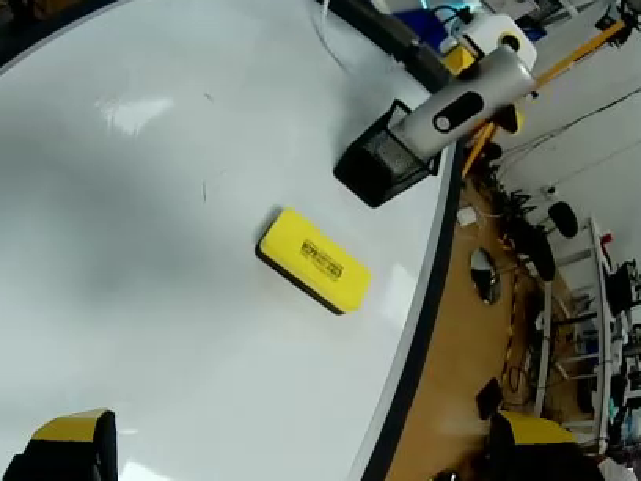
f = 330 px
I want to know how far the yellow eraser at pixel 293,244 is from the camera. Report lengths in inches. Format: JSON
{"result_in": 11.4}
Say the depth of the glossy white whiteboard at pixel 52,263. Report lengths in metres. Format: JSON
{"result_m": 0.209}
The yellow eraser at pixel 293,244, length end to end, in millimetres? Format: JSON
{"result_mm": 109}
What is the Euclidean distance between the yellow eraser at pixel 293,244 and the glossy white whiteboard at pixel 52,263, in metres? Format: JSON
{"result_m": 0.208}
